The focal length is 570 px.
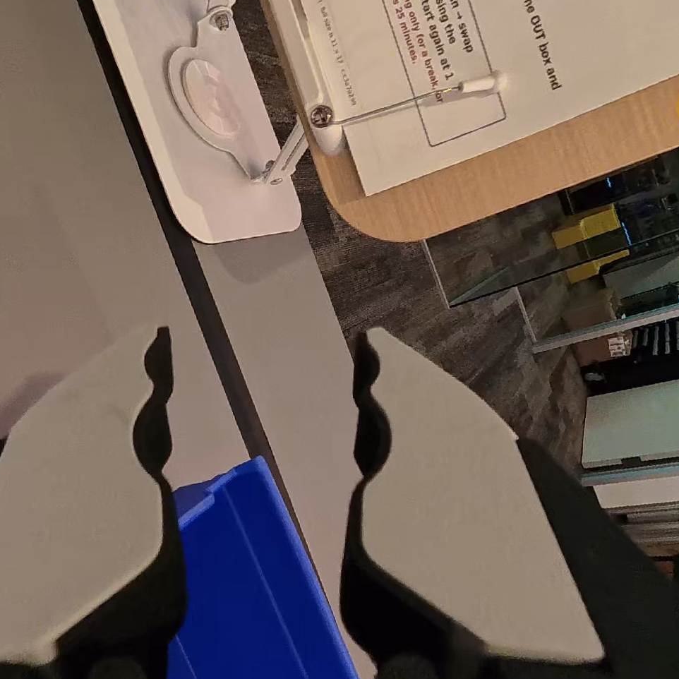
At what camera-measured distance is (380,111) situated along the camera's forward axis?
0.307 m

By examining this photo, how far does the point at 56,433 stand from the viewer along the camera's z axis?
89 mm

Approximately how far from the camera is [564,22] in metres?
0.301

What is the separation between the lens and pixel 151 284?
1.174 feet

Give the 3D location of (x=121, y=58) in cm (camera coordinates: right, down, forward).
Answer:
(-15.3, -19.4, 38.4)

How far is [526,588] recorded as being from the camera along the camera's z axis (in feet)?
0.236

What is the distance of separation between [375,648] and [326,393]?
16.40 inches

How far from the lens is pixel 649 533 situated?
432.2 centimetres

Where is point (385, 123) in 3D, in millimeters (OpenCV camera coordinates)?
(22, -114, 313)

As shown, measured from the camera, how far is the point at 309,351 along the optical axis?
487 mm

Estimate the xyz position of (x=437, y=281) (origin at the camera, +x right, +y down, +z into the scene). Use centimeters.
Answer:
(44.8, -27.4, 283.2)

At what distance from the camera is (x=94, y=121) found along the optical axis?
1.160 ft

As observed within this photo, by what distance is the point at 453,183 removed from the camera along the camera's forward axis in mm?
319
